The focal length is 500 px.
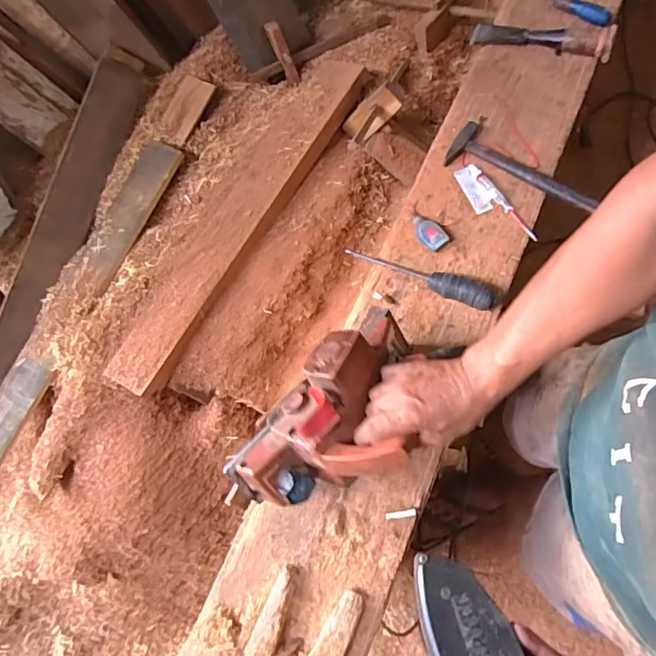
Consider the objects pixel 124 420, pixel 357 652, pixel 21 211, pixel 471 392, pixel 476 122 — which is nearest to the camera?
pixel 471 392

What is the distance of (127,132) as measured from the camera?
106.1 centimetres

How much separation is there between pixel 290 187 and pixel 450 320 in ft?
1.43

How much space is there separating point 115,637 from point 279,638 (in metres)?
0.75

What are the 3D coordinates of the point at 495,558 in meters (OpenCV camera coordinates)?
(0.395, 0.539, 1.186)

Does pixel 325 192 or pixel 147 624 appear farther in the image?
pixel 147 624

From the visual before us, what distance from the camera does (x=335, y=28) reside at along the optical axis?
3.561ft

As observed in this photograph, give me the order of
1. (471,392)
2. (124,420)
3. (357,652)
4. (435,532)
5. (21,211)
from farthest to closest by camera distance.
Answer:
(435,532) > (21,211) > (124,420) > (357,652) > (471,392)

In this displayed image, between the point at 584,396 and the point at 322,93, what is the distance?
2.507 ft

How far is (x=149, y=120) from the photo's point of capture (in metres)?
1.07

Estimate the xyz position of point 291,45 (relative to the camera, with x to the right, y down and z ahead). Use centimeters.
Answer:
(-8.1, -62.9, 108.2)

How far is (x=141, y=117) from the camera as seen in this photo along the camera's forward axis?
106.8 centimetres

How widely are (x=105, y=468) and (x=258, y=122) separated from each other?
2.440 ft

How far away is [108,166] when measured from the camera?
105.0cm

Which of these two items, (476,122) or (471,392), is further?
(476,122)

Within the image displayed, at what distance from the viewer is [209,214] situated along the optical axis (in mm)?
976

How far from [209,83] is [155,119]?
0.474 feet

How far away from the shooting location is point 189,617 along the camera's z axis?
115.2 cm

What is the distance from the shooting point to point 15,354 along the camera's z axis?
1040mm

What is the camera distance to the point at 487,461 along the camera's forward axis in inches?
50.21

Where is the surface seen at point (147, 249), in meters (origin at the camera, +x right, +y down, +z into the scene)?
(-0.357, -0.158, 1.002)

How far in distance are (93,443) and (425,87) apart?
0.98 meters
